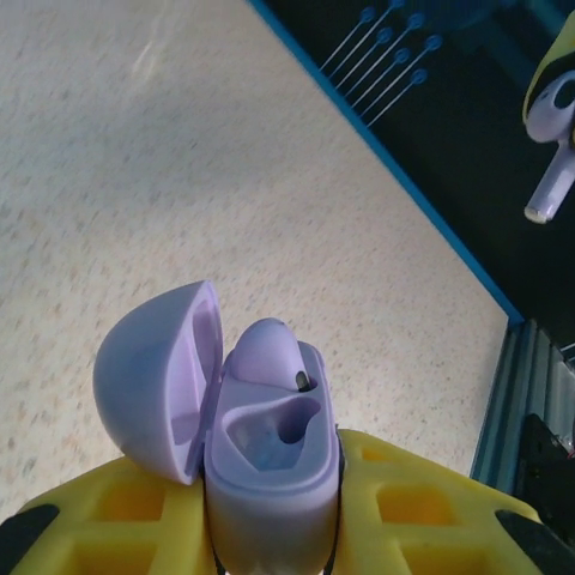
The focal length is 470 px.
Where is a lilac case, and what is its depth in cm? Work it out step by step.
Location: (179, 410)
Edges: (136, 307), (334, 531)
Size in pixels = sqrt((334 - 136)^2 + (531 - 307)^2) = 299 px
Actual size: about 4.6 cm
Distance from the camera = focal length * actual size / size in pixels = 470 * 4.6 / 299 = 7.2 cm
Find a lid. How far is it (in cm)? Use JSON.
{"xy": [161, 358], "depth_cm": 6.4}
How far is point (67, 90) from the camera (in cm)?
32.9
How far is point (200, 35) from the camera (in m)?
0.498
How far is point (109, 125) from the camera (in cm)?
33.7
